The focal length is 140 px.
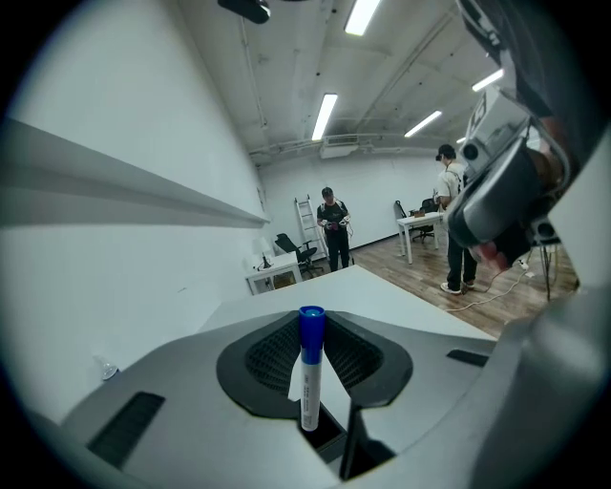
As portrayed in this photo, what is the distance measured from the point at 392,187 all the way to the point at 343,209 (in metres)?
3.629

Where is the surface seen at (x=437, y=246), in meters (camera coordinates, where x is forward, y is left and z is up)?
(2.404, -2.729, -0.106)

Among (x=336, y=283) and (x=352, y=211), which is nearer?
(x=336, y=283)

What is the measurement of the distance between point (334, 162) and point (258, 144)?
248.3cm

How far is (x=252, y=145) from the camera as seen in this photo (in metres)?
2.788

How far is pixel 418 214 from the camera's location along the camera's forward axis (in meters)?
2.224

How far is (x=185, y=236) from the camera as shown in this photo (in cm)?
67.4

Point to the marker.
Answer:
(310, 373)

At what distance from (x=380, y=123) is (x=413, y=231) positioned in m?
3.619

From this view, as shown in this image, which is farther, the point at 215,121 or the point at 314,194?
the point at 314,194

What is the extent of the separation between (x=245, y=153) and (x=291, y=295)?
10.088 ft

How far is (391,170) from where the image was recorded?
451.5cm

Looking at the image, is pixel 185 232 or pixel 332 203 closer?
pixel 185 232

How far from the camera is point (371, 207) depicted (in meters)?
4.514

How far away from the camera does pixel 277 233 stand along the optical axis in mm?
4240

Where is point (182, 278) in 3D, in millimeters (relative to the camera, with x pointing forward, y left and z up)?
(576, 621, -183)

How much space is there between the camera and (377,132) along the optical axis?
3.592 m

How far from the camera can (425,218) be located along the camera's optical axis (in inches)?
80.14
